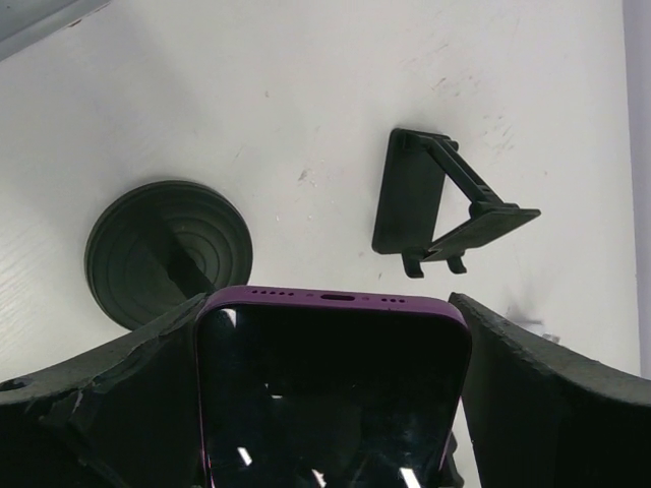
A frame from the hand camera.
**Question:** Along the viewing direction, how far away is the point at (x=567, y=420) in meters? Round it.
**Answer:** 0.07 metres.

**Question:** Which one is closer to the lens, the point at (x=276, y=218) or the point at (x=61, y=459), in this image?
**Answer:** The point at (x=61, y=459).

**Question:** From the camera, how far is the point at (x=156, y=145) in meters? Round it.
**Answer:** 0.29 metres.

